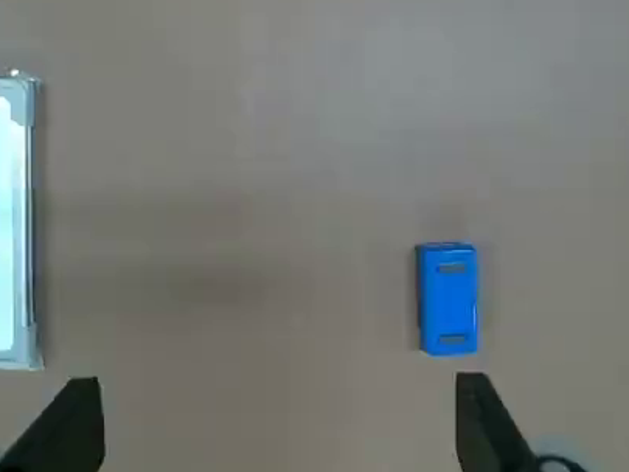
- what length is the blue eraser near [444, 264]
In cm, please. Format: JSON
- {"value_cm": 11.3}
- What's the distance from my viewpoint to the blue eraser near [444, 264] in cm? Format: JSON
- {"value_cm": 59.0}
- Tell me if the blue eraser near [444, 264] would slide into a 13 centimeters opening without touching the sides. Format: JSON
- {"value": true}
